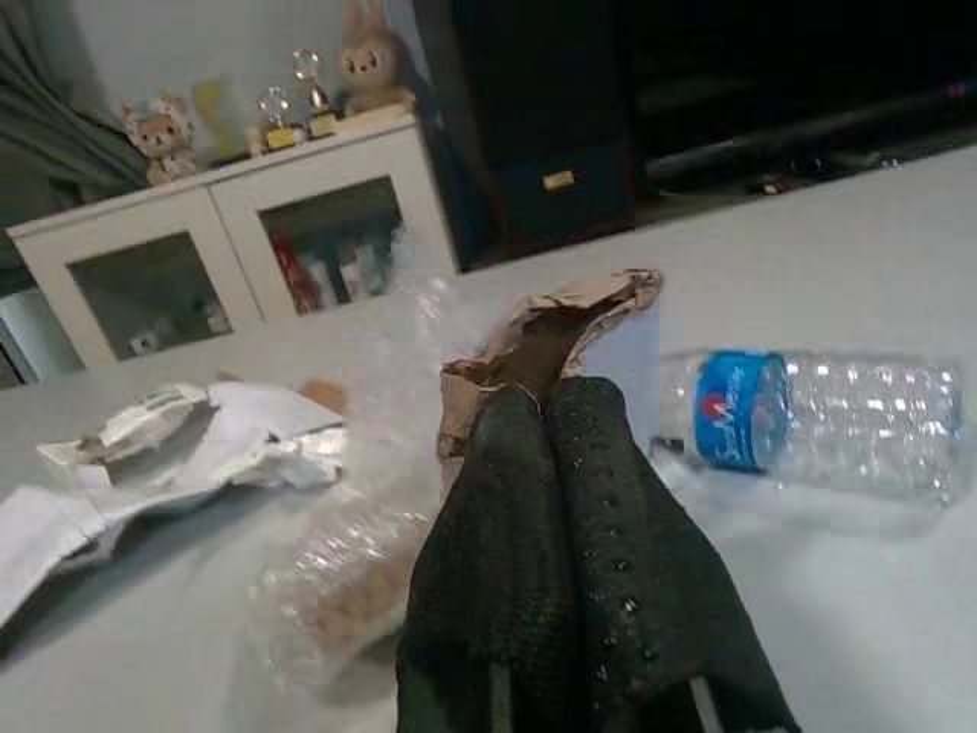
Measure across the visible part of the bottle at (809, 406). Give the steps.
True span: about 5.2 cm
Edges: (805, 481), (813, 353)
Span in the image = sqrt((813 - 805)^2 + (481 - 353)^2) = 128 px
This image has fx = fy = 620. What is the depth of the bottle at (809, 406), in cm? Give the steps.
Distance = focal length * true span / span in the image = 620 * 5.2 / 128 = 25.2 cm
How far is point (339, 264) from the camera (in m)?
1.130
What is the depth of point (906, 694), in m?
0.161
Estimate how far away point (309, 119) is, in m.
1.219
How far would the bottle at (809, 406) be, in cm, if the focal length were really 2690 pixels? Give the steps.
Distance = focal length * true span / span in the image = 2690 * 5.2 / 128 = 109.3 cm
